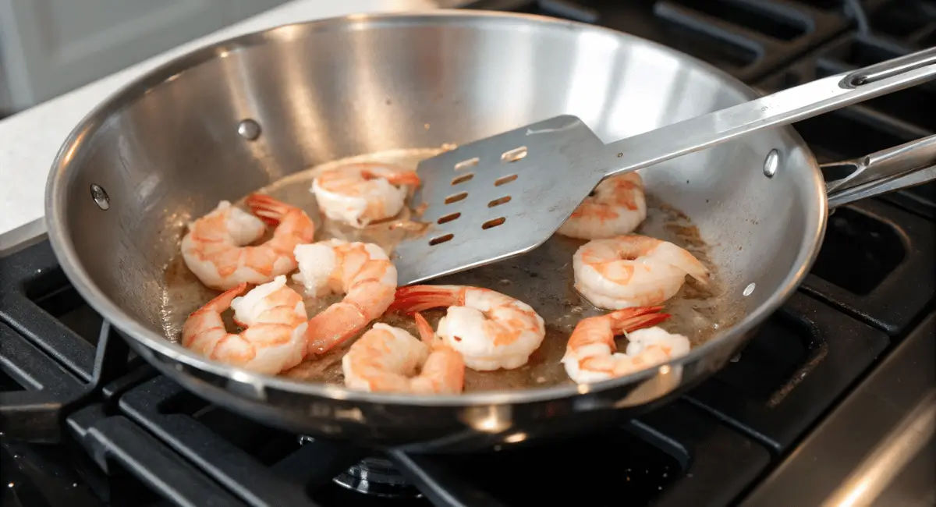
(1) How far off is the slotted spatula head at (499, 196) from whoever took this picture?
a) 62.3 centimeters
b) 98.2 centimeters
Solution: a)
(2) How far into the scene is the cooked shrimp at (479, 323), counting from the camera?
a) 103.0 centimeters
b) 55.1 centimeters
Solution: b)
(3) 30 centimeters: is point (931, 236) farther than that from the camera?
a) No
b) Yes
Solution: b)
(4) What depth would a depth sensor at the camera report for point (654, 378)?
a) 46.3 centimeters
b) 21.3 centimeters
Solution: a)
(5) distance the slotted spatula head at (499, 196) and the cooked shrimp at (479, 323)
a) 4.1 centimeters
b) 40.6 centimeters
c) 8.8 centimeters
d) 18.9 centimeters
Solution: c)
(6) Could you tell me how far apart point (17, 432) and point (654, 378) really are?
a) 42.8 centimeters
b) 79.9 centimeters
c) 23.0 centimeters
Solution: c)
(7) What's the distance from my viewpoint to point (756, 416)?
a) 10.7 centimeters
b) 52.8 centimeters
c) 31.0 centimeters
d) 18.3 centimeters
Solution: b)
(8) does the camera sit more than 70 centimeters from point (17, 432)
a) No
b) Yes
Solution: a)
